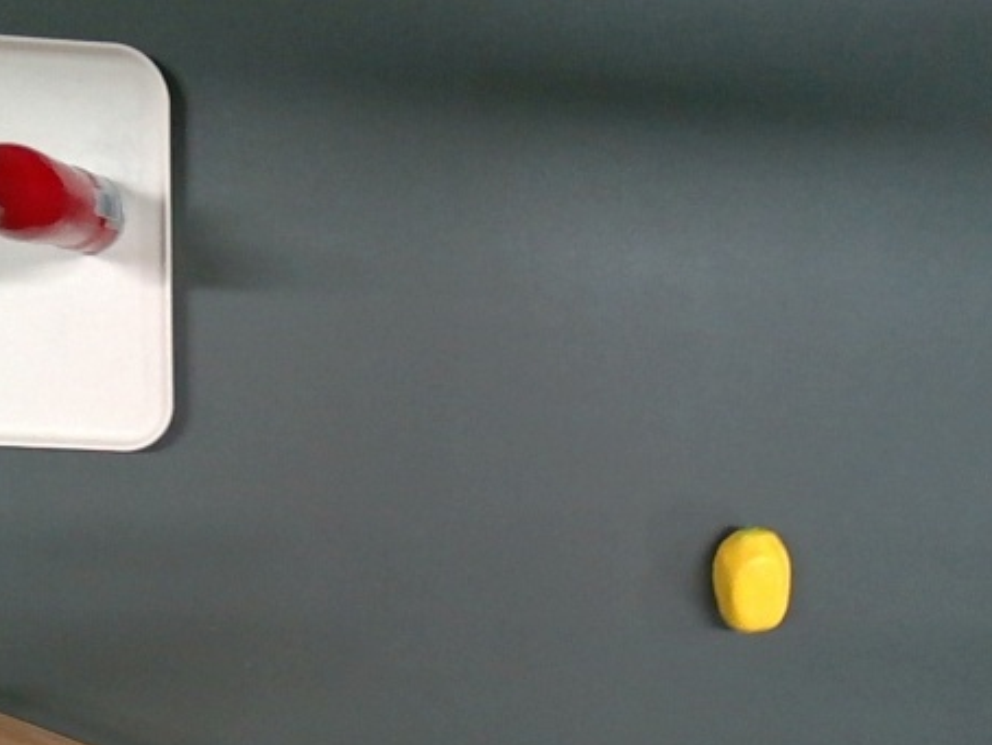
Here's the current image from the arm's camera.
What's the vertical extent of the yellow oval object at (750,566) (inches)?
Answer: 1.6 in
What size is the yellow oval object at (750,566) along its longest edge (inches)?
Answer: 3.0 in
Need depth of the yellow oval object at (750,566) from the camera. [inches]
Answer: 23.7 in
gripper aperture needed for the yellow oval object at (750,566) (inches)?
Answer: 2.1 in
